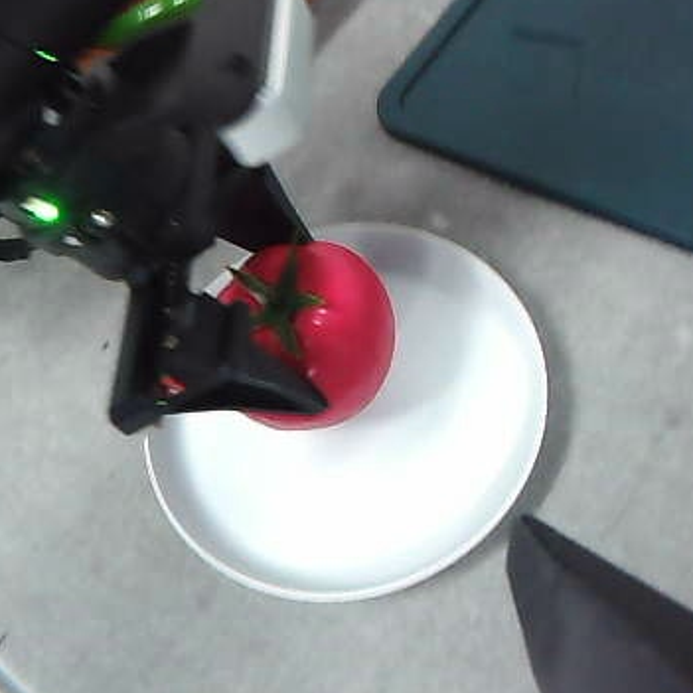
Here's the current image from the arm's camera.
For alignment with the tomato, is a rightward move of the end effector required?
A: Yes
B: No
A: Yes
Before grasping the plate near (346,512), does the gripper need to go left?
A: Yes
B: No
B: No
how far forward must the claw go to be level with the tomato
A: 7 cm
B: 4 cm
C: 22 cm
D: 13 cm
C: 22 cm
